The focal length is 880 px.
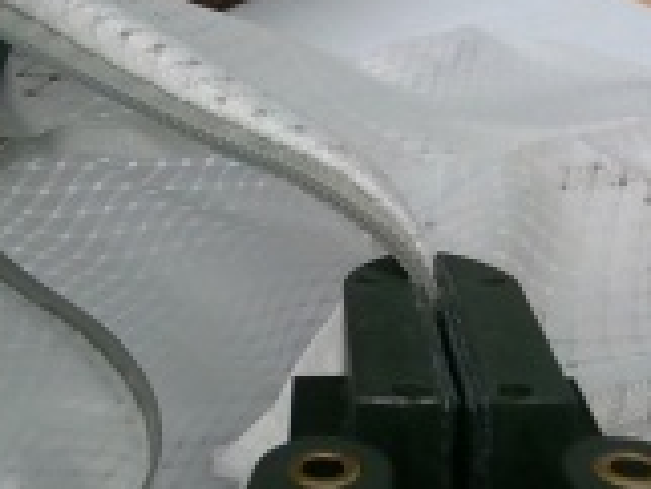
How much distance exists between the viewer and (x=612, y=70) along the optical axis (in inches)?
14.32

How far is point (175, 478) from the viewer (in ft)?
0.772

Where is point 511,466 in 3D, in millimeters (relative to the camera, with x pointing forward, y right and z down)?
(78, 17, 20)

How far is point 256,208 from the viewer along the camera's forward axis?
0.794 feet

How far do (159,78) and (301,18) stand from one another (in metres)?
0.309

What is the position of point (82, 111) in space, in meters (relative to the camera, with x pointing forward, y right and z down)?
(0.202, -0.055, -0.030)

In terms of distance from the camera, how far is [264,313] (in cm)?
24.4

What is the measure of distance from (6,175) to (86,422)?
0.070 metres

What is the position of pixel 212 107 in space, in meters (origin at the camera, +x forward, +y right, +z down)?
(0.129, -0.016, -0.020)

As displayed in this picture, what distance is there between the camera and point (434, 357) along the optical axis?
0.089 m

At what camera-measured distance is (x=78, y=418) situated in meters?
0.241

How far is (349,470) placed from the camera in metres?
0.071

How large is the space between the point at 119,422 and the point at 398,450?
17.5cm

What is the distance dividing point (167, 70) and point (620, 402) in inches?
3.44

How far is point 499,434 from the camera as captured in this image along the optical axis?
3.04 inches

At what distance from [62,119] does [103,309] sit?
59 millimetres

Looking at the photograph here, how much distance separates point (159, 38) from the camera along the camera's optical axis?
0.137 metres
